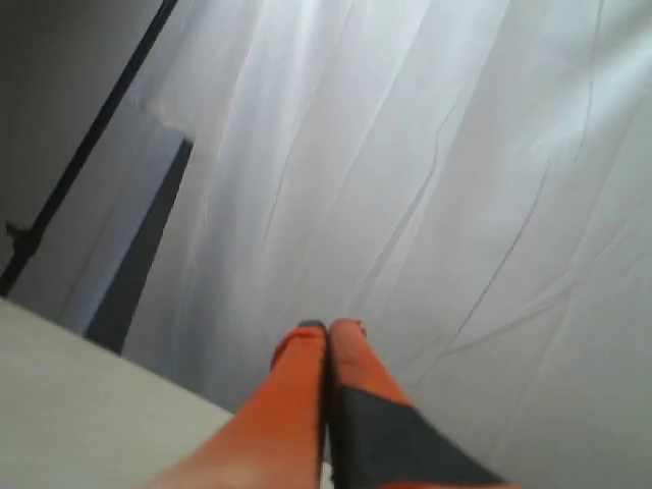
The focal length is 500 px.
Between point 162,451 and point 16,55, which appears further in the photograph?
point 16,55

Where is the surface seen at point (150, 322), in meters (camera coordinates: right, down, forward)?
(-0.316, 0.182, 0.915)

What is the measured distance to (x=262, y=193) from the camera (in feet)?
2.87

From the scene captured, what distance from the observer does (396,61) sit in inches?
33.19

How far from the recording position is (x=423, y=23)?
842 millimetres

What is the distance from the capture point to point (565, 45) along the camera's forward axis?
2.668 feet

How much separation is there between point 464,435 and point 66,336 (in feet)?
2.08

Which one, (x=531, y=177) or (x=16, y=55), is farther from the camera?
(x=16, y=55)

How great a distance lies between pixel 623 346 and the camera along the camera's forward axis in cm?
80.4

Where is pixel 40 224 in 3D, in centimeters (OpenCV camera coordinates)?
(-42.0, 0.4, 75.0)

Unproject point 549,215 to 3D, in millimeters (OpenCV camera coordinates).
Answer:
(364, -11, 816)

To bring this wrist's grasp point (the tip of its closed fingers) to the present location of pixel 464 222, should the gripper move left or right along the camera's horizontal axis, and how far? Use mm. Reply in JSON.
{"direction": "right", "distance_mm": 230}

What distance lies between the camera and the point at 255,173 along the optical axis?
0.88 m

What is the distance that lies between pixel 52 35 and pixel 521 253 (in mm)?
917

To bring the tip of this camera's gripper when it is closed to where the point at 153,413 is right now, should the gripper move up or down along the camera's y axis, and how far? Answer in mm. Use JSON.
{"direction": "down", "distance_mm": 194}

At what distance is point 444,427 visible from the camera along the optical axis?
2.784 feet

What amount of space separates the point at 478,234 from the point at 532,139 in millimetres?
177

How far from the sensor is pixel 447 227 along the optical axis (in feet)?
2.74

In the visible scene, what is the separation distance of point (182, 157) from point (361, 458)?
3.026 ft

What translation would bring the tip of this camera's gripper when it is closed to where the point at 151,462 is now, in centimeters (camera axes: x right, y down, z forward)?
(-17.7, 21.1, 39.4)

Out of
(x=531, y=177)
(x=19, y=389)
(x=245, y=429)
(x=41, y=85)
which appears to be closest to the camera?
(x=245, y=429)

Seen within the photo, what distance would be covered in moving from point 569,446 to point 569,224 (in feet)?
1.19

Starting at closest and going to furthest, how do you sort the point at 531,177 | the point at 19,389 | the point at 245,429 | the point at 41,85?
the point at 245,429, the point at 19,389, the point at 531,177, the point at 41,85

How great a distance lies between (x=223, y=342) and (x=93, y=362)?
10.89 inches

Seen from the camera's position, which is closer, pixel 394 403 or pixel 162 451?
pixel 394 403

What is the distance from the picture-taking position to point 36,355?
59.1 cm

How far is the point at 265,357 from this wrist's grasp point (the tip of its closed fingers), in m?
0.79
